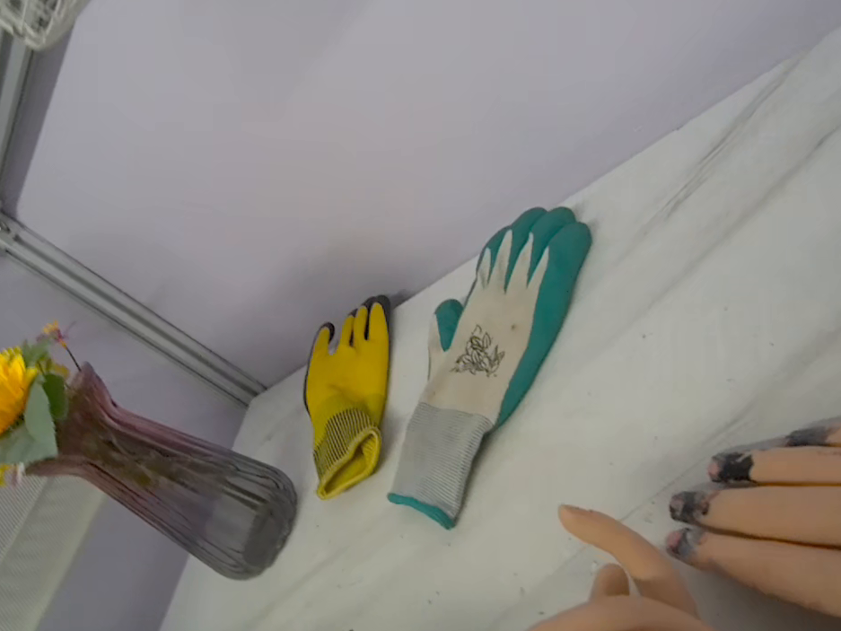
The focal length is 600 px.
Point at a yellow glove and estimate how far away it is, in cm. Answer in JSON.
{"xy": [352, 363], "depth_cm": 56.7}
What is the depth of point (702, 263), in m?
0.322
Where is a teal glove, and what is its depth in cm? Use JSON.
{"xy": [495, 334], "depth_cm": 41.1}
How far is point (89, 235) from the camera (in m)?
0.715
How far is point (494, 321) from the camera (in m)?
0.416
